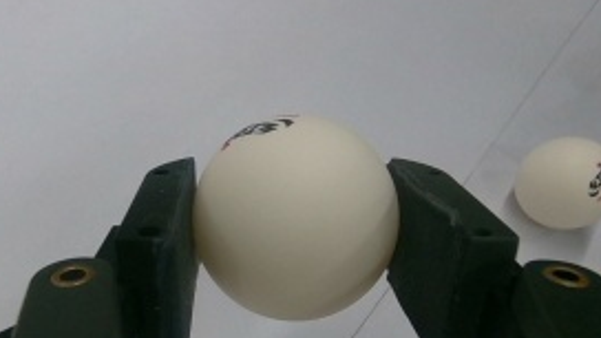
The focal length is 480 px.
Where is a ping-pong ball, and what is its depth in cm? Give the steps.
Pixel: (568, 184)
Edges: (568, 138), (568, 228)
Size in the image = 228 − 138 = 90 px
Real size ≈ 3.8 cm
Distance from the camera = focal length × real size ÷ size in the image = 480 × 3.8 ÷ 90 = 20.3 cm
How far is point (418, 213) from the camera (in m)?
0.10
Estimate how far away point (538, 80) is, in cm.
27.7
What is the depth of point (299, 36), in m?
0.28
